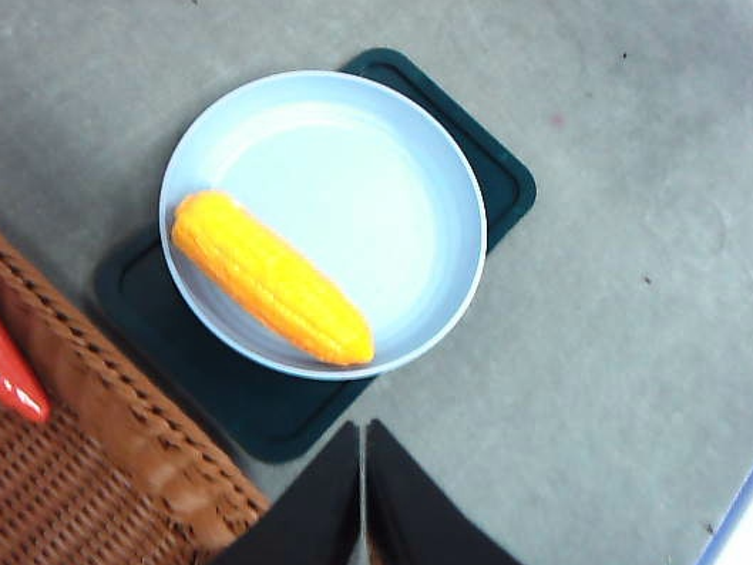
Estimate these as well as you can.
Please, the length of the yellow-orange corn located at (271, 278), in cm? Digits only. 14.1
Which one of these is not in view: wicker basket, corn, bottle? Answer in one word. Bottle
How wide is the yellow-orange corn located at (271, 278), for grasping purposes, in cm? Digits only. 4.4
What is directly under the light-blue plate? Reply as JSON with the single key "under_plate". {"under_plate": "dark flat tray"}
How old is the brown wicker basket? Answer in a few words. Can't tell from the photo.
